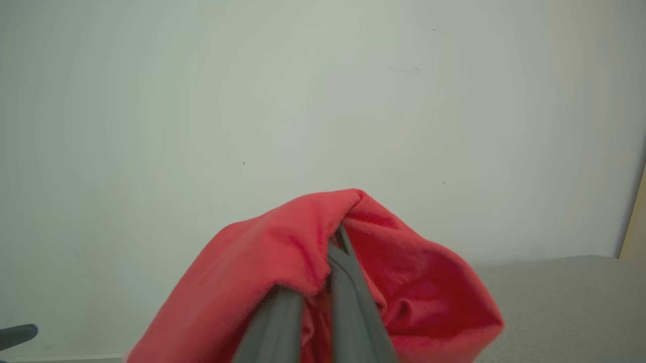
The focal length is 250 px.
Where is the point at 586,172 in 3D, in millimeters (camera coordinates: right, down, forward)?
(890, -101, 766)

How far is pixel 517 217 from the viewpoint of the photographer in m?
0.76

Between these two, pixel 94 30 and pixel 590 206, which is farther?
pixel 590 206

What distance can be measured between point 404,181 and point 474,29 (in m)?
0.43

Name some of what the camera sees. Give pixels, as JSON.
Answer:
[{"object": "fabric", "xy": [283, 262]}]

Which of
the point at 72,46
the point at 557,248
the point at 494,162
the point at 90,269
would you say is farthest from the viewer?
the point at 557,248

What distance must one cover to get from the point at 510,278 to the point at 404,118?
1.487 feet

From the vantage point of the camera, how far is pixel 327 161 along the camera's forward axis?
2.081 ft

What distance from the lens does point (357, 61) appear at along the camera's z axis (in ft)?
1.93

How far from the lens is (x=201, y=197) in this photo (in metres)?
0.60

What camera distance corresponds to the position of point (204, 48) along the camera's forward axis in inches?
20.96

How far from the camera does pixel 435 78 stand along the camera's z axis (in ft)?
2.05

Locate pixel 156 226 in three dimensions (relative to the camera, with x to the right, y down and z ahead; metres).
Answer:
(-0.404, 0.059, 0.598)

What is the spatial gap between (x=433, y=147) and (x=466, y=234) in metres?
0.29

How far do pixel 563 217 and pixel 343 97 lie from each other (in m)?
0.85

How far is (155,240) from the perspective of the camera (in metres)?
0.60

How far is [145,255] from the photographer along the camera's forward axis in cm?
60.8

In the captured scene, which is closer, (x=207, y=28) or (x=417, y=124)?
(x=207, y=28)
